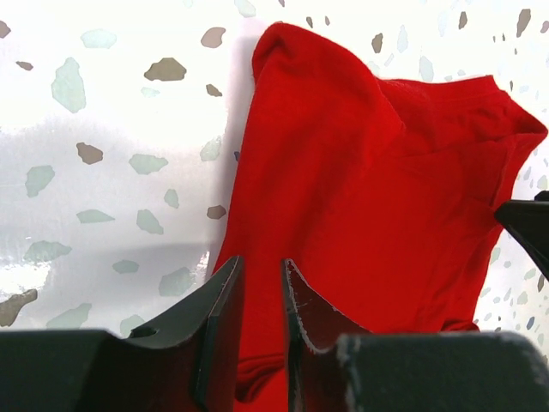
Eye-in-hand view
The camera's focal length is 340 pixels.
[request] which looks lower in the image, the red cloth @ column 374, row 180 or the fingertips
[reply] In the image, the fingertips appear lower than the red cloth @ column 374, row 180.
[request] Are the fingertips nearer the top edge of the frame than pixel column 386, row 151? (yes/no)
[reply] No.
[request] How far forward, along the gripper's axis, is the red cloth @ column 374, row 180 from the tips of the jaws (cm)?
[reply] About 7.9 cm along the axis.
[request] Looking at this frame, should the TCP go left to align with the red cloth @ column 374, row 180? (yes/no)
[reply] No
